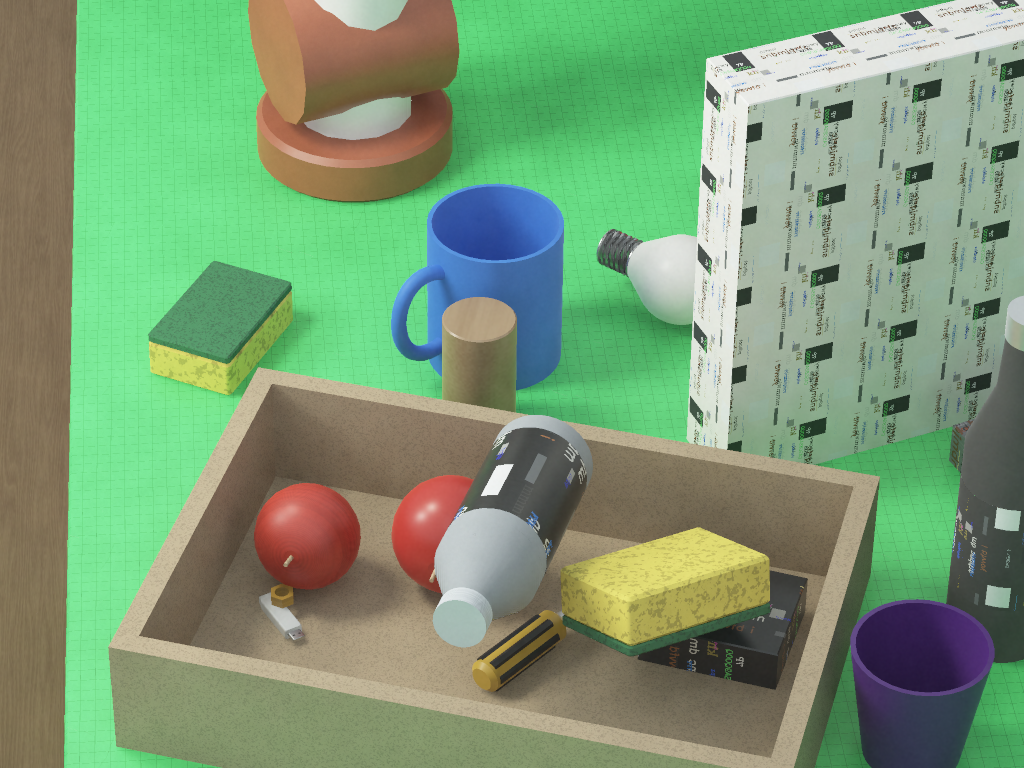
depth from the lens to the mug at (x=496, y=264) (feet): 7.1
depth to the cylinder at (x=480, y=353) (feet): 7.0
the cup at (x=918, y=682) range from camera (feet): 6.5
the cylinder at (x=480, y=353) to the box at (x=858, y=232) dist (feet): 0.8
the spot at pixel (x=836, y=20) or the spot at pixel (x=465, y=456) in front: spot at pixel (x=465, y=456)
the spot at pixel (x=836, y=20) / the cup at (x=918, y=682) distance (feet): 2.4
